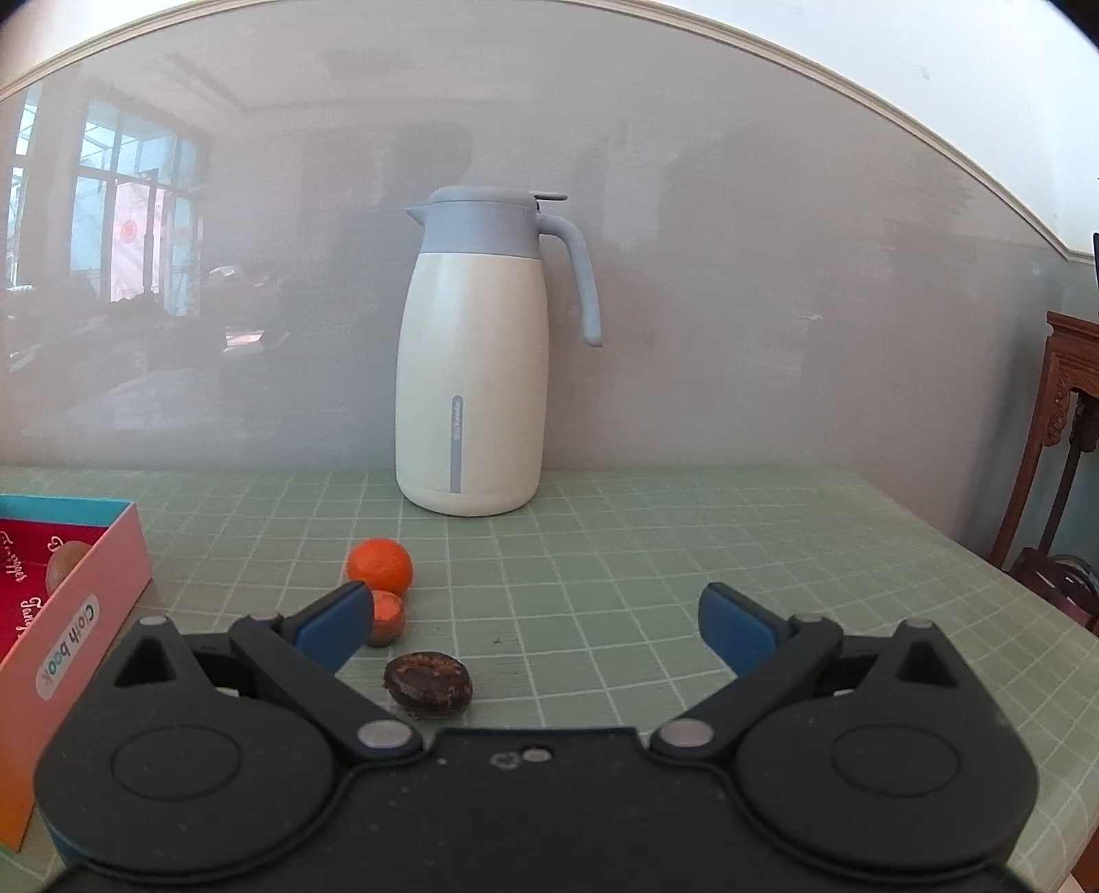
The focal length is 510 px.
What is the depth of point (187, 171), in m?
0.370
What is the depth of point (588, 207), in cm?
46.2
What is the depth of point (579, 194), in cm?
45.6
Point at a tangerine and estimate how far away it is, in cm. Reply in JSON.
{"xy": [379, 562], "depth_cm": 28.2}
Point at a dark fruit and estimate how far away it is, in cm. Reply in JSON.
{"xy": [429, 683], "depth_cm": 20.2}
